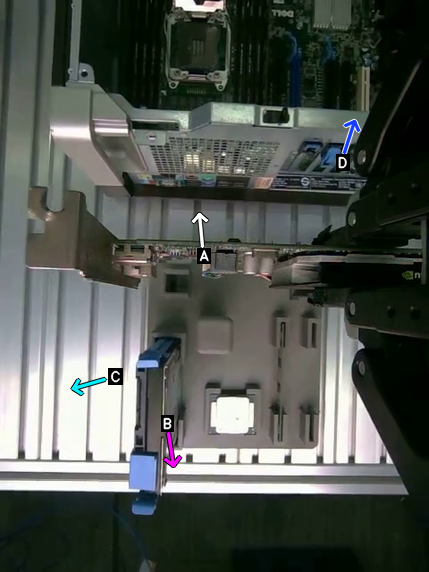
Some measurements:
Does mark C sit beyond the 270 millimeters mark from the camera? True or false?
True.
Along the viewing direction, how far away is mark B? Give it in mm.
423 millimeters.
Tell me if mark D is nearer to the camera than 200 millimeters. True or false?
False.
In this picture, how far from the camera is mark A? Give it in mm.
431 millimeters.
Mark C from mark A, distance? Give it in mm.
260 millimeters.
